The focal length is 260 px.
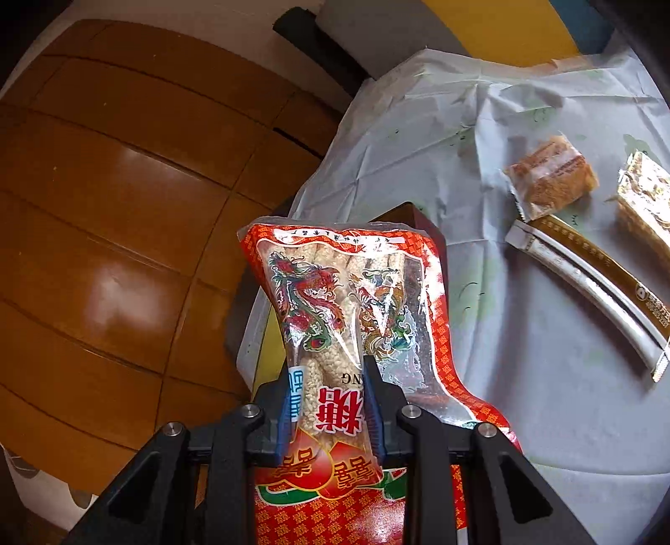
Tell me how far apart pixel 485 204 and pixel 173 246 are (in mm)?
957

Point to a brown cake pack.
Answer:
(550, 176)

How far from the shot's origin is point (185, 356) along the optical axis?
84.3 cm

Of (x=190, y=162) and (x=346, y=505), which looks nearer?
(x=346, y=505)

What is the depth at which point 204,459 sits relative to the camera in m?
0.061

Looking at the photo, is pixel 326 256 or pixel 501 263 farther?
pixel 501 263

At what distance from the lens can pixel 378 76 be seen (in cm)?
67.8

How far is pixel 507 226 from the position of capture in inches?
7.21

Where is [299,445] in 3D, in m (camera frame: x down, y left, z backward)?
(0.064, 0.013, -0.093)

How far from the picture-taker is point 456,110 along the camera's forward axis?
273 mm

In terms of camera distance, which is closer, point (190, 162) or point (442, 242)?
point (442, 242)

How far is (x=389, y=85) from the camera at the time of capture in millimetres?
518

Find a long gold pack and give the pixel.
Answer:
[594,294]

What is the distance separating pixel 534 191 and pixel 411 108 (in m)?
0.335

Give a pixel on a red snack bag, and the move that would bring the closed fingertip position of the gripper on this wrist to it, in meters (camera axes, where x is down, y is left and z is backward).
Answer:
[347,310], offset (-0.028, -0.007, 0.012)

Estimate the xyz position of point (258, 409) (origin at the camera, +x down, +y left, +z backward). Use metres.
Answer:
(0.039, 0.023, -0.076)

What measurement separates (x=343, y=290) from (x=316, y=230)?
0.112 feet

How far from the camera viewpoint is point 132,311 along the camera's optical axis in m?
0.735

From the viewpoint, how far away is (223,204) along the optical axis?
0.921m

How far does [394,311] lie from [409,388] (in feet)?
0.132
